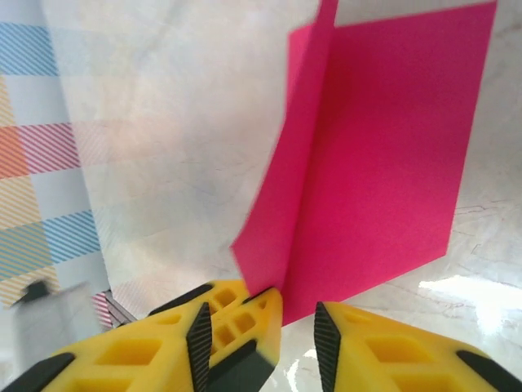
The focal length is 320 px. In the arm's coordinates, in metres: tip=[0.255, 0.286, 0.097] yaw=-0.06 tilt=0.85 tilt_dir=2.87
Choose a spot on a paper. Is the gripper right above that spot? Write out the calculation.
Paper: pixel (383, 163)
Going straight down, the gripper lands at: (403, 232)
Error right in the image ≈ -0.013 m
Error up in the image ≈ 0.031 m
Image right, in the arm's axes = (cos(yaw), sin(yaw)) = (cos(-0.06), sin(-0.06)) = (0.998, -0.060)
Image up, in the arm's axes = (-sin(yaw), cos(yaw)) = (0.060, 0.998)
Move = error right × image right + error up × image up = -0.013 × (0.998, -0.060) + 0.031 × (0.060, 0.998) = (-0.011, 0.032) m
New position = tip + move = (0.255, 0.286) + (-0.011, 0.032) = (0.244, 0.318) m
Distance to move = √((-0.011)² + 0.032²) = 0.034 m
Lined up (within 0.02 m)? 0.034 ≥ 0.02, so no
